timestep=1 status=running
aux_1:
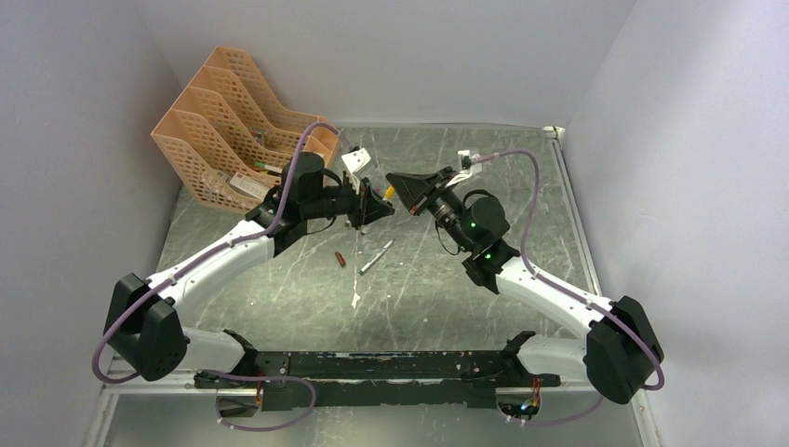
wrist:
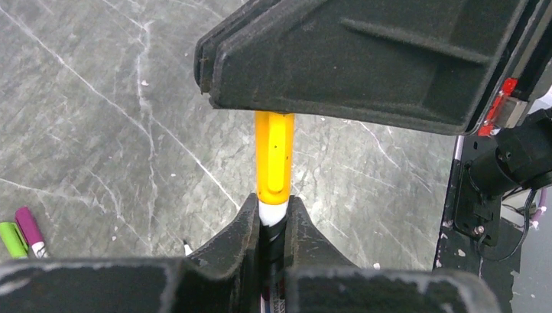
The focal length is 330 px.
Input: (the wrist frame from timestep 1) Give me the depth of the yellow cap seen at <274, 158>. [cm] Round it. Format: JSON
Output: {"value_cm": 10}
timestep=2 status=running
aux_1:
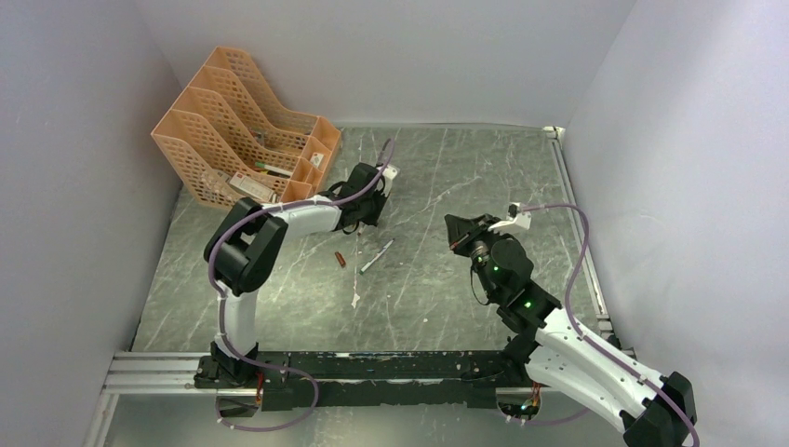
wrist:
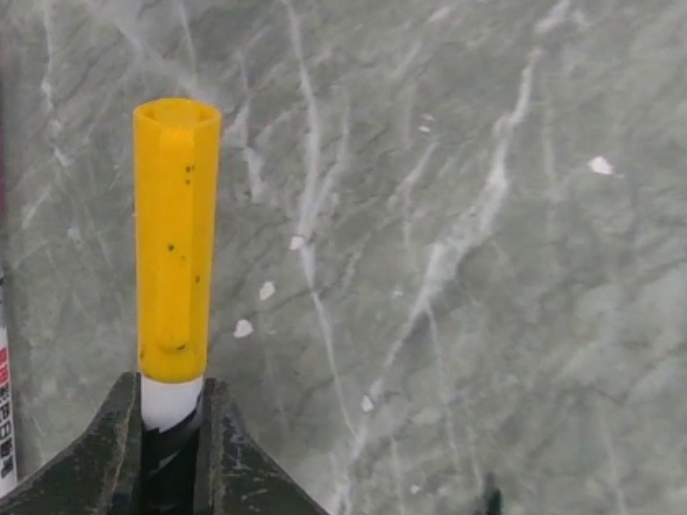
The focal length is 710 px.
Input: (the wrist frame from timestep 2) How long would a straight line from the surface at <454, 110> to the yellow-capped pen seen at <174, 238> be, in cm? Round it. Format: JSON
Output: {"value_cm": 10}
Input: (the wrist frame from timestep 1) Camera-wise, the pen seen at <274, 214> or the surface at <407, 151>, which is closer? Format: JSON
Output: {"value": "pen seen at <274, 214>"}
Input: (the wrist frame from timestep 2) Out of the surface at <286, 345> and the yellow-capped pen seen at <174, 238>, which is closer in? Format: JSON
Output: {"value": "yellow-capped pen seen at <174, 238>"}
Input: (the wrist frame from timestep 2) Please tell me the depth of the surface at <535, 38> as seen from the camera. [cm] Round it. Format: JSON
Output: {"value_cm": 18}
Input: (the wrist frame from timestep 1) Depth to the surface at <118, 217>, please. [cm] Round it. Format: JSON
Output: {"value_cm": 37}
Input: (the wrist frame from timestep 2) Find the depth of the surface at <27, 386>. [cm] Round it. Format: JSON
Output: {"value_cm": 16}
